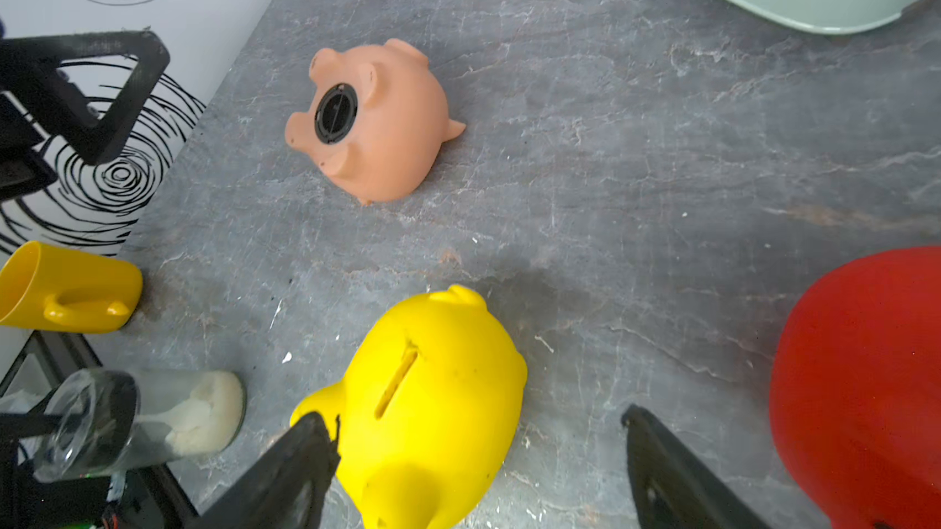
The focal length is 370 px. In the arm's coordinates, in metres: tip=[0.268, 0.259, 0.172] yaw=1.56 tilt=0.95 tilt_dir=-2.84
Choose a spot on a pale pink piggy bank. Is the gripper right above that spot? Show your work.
Pale pink piggy bank: pixel (374, 129)
Going straight down, the gripper lands at: (577, 410)
Error right in the image: about -0.108 m
Error up in the image: about 0.163 m
Image right, in the arm's axes = (cos(yaw), sin(yaw)) = (cos(1.56), sin(1.56)) = (0.011, 1.000)
Image up, in the arm's axes = (-sin(yaw), cos(yaw)) = (-1.000, 0.011)
Move = error right * image right + error up * image up = -0.108 * (0.011, 1.000) + 0.163 * (-1.000, 0.011) = (-0.164, -0.106) m
New position = tip + move = (0.268, 0.259) + (-0.164, -0.106) = (0.104, 0.153) m
Distance to move = sqrt((-0.164)^2 + (-0.106)^2) = 0.195 m
Lined up (within 0.02 m)? 0.195 >= 0.02, so no
